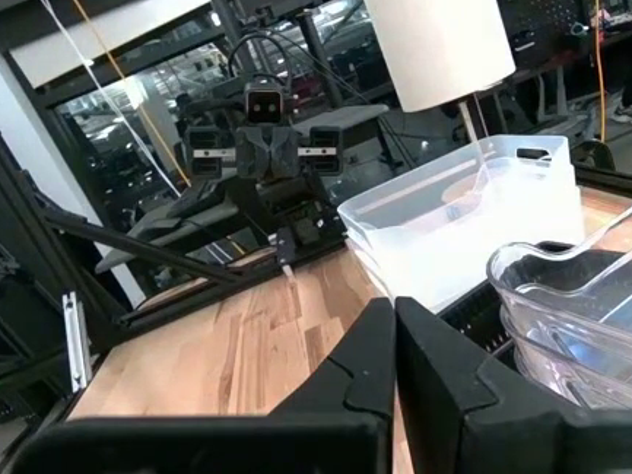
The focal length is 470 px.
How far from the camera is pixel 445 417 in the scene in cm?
6.4

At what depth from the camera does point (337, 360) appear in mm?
72

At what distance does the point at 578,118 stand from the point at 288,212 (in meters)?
3.089

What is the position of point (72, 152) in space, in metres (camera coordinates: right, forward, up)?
(-1.889, 3.777, 0.661)

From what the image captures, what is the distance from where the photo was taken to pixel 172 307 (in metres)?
0.794

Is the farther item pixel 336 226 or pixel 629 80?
pixel 629 80

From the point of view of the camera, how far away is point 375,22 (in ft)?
1.992

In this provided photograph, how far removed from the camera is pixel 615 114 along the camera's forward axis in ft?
10.071

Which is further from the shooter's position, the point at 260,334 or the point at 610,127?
the point at 610,127

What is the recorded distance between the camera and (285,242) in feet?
2.661

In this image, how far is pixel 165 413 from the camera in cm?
51.2

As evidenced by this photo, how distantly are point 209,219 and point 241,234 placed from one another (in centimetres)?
8.5

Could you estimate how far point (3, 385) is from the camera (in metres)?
0.798

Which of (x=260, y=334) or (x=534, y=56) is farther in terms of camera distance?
(x=534, y=56)

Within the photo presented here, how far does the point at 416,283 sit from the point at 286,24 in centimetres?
133.9

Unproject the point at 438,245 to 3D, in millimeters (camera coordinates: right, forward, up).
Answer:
(100, 375, -7)

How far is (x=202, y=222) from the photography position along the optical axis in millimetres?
1167

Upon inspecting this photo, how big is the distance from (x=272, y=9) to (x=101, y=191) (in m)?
3.079

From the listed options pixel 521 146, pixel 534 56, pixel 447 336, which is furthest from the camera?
pixel 534 56

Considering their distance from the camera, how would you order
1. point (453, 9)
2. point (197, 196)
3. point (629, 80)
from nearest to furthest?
point (453, 9), point (197, 196), point (629, 80)

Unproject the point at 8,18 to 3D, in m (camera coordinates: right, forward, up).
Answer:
(-2.251, 3.572, 1.607)

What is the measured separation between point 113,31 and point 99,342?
11.561 ft

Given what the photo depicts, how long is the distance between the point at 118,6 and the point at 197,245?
320.4cm
